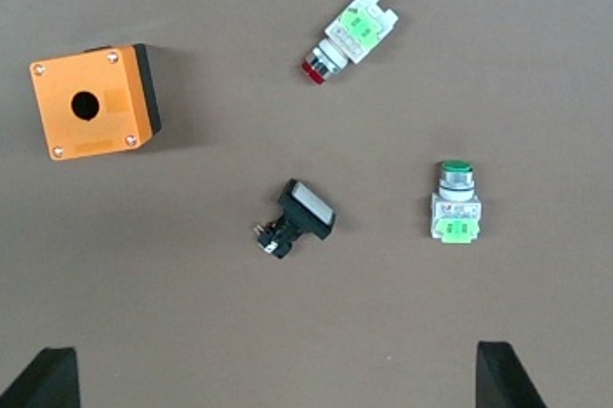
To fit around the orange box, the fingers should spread 8.6 cm.
